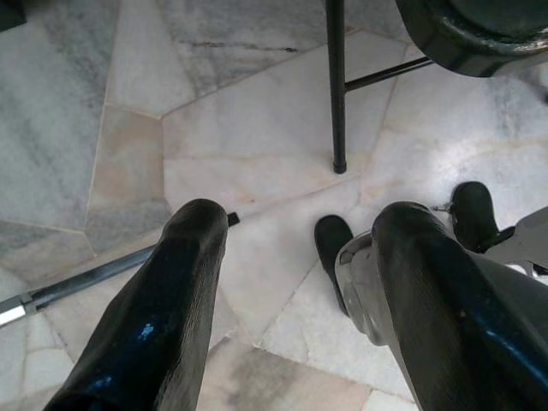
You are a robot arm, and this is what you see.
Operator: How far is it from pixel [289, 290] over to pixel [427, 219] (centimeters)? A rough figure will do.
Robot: I get 52 cm.
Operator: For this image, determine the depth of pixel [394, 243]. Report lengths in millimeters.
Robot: It's roughly 87 mm from the lens.
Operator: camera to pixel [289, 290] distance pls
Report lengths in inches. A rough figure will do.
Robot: Roughly 23 in.
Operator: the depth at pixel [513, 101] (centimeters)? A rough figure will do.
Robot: It's about 57 cm away.
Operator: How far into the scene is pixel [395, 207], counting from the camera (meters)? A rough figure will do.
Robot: Pixel [395, 207] sits about 0.10 m away.
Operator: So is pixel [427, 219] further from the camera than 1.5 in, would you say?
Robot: yes
